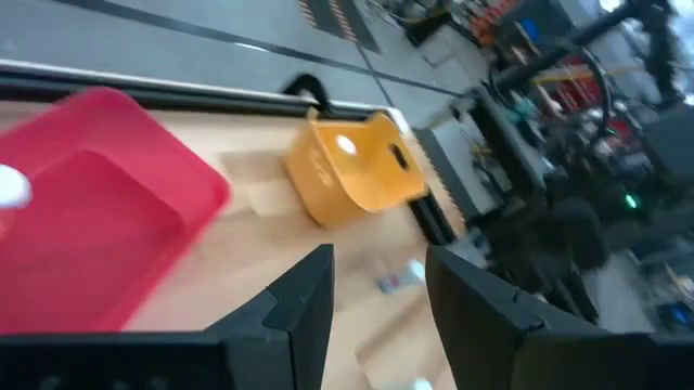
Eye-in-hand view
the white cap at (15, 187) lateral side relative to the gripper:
Left
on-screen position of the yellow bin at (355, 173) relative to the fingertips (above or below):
Above
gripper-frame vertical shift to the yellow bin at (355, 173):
9.7 centimeters down
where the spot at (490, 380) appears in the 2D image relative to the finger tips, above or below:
Below
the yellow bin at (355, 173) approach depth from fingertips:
43.8 centimeters
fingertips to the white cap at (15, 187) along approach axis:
8.7 centimeters
